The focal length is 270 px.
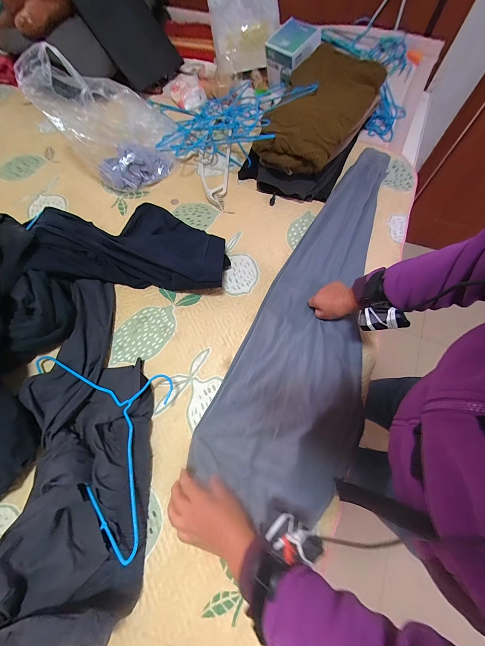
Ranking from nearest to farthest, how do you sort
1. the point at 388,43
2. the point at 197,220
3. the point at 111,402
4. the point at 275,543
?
1. the point at 275,543
2. the point at 111,402
3. the point at 197,220
4. the point at 388,43

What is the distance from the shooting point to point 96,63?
2.930 feet

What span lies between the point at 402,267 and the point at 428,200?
115.7cm

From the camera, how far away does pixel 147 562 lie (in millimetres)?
458

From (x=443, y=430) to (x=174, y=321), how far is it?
1.756 ft

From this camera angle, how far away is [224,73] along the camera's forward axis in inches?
38.31

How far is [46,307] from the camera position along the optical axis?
21.17 inches

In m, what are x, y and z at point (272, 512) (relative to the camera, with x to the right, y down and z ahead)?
(0.049, 0.312, 0.439)

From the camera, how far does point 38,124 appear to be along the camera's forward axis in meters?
0.94

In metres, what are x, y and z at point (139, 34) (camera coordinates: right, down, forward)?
(-0.381, -1.066, 0.988)

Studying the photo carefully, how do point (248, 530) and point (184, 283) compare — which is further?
point (184, 283)

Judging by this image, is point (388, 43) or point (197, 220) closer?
point (197, 220)

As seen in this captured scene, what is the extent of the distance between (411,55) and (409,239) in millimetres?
805

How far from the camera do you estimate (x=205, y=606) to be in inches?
16.97

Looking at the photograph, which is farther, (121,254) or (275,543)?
(121,254)

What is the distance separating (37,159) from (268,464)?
1.13 meters

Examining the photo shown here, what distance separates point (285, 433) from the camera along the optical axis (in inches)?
19.61

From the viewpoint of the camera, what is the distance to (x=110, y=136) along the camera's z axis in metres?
0.78

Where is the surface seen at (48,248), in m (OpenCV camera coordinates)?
(-0.449, -0.174, 0.621)

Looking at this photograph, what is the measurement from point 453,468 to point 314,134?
2.404 ft

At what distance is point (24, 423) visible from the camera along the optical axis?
499 mm

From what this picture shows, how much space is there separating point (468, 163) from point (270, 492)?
1.46 m

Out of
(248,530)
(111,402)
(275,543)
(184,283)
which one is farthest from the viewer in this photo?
(184,283)
